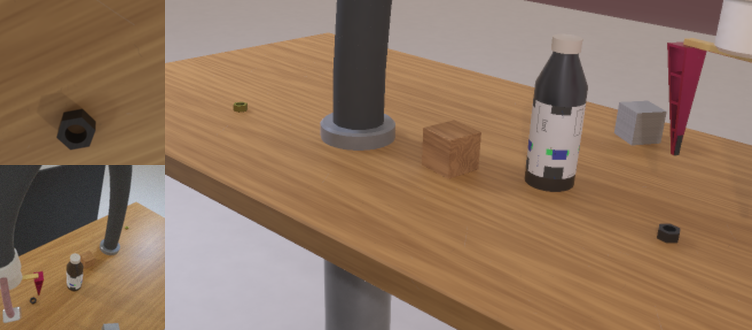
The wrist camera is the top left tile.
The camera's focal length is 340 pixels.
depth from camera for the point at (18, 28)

17.6 centimeters, roughly.

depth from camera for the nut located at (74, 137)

19.5 centimeters, roughly.

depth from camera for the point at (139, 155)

20.4 centimeters, roughly.

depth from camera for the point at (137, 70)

18.2 centimeters, roughly.

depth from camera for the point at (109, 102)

19.0 centimeters, roughly.

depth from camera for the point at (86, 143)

19.0 centimeters, roughly.

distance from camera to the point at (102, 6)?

Its depth is about 16.9 centimeters.

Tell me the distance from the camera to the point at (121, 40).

I'd say 17.6 centimeters.

